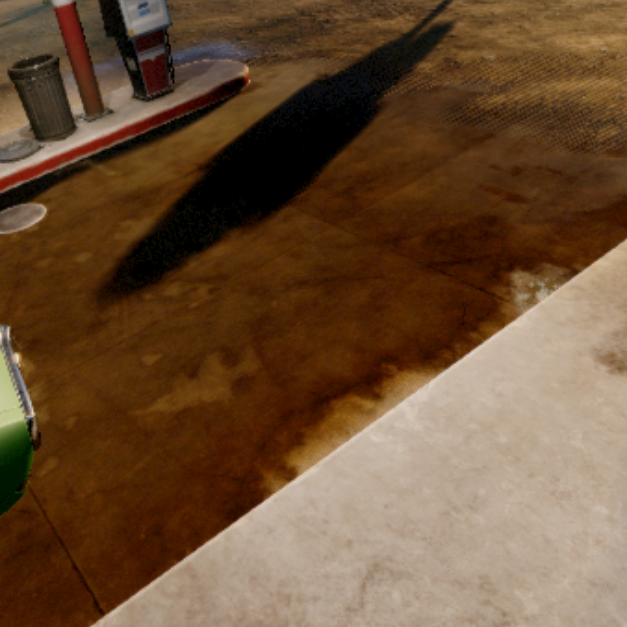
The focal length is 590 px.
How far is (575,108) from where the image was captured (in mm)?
7204

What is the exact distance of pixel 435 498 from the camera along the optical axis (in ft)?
9.89

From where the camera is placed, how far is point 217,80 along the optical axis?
344 inches

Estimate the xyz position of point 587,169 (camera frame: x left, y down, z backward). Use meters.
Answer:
(-2.37, -1.25, -6.02)

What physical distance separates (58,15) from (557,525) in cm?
774

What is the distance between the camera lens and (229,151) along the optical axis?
7.19 metres

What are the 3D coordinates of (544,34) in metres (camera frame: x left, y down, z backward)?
(-3.03, -3.76, -9.23)

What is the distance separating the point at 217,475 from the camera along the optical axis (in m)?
3.39

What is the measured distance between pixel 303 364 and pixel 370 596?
1801mm

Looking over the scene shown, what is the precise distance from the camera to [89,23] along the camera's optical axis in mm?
12643

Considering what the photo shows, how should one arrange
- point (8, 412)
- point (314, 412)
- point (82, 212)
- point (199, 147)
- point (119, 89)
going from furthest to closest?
point (119, 89) → point (199, 147) → point (82, 212) → point (314, 412) → point (8, 412)

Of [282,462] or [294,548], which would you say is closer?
[294,548]

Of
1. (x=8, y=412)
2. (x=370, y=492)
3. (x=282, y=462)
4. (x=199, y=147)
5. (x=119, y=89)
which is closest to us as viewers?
(x=8, y=412)

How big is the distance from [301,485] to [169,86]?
7110 mm

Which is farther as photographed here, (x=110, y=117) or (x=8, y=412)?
(x=110, y=117)

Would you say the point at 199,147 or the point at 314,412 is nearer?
the point at 314,412

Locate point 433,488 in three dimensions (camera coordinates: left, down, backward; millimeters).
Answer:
(-575, 887, -3061)

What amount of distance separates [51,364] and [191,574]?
2.31 m

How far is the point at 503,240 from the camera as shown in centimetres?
520

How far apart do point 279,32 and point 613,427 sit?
968 centimetres

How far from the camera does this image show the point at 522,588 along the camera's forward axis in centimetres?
264

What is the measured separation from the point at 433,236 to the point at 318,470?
9.12ft

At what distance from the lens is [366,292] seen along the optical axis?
476cm
